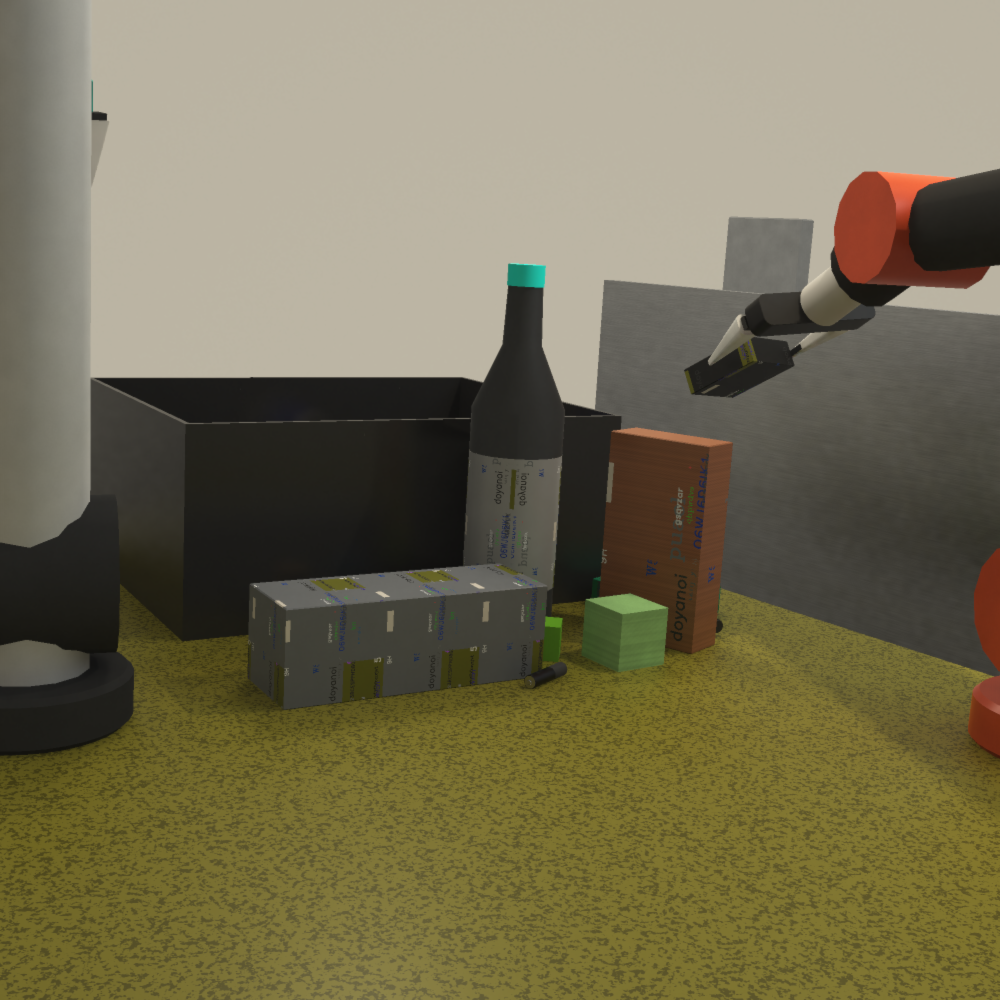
Point 758,657 sits one hundred ten centimetres from the camera.
The block seen at 624,632 sits one hundred four centimetres from the camera.
Point 767,548 sits one hundred sixty-one centimetres from the camera.
The battery seen at 545,675 sits one hundred centimetres from the camera.
